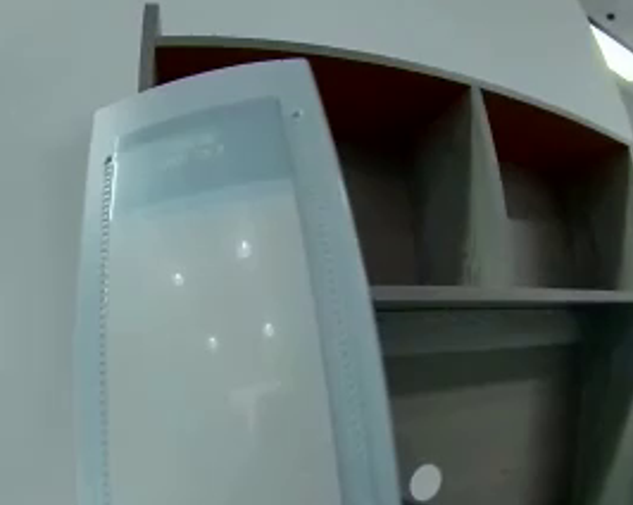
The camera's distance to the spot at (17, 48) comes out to 36 centimeters.
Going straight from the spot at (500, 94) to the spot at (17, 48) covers 59 centimeters.
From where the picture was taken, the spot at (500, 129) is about 45 centimeters away.
